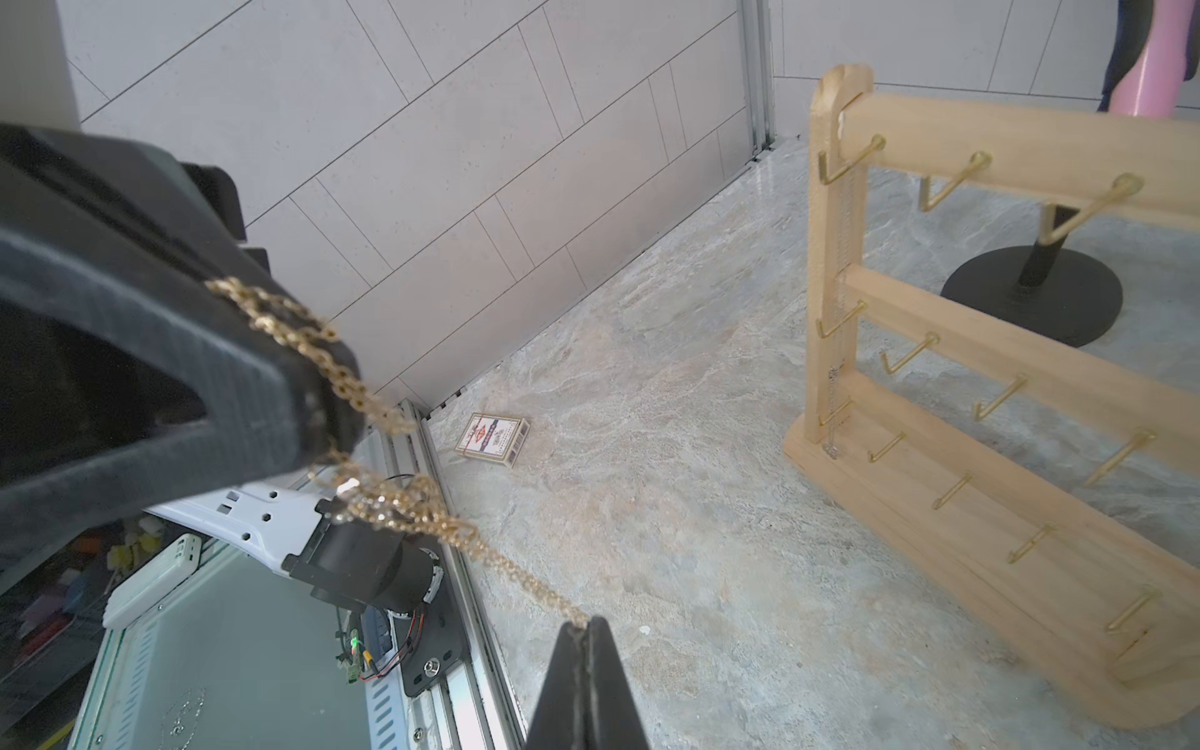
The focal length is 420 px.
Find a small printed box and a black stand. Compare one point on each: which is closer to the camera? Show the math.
Small printed box: pixel (494, 435), depth ≈ 55.3 cm
Black stand: pixel (1044, 287), depth ≈ 37.2 cm
Depths: 37.2 < 55.3
Answer: black stand
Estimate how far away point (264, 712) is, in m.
0.47
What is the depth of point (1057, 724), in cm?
24.6
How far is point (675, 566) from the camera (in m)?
0.38
